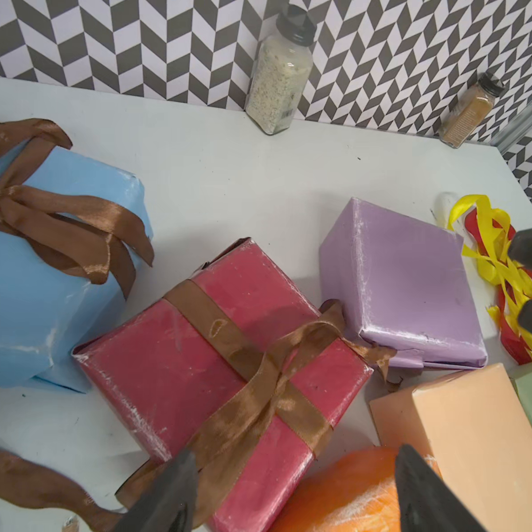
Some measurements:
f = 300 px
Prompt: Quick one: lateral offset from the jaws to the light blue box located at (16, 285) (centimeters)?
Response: 14.0 cm left

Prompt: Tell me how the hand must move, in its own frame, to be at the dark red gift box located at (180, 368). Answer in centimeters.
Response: 5.5 cm left, then 3.9 cm down, then 7.5 cm forward

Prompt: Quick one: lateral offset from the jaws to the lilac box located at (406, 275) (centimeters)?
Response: 12.4 cm right

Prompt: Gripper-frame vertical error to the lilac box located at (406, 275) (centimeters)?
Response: 3.6 cm down

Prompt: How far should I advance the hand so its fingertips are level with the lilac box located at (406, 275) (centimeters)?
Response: about 18.5 cm

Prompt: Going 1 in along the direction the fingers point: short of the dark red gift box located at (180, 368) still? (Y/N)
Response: Y

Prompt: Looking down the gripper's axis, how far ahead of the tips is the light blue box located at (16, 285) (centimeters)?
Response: about 8.0 cm

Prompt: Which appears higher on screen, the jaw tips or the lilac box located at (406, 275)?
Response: the lilac box located at (406, 275)

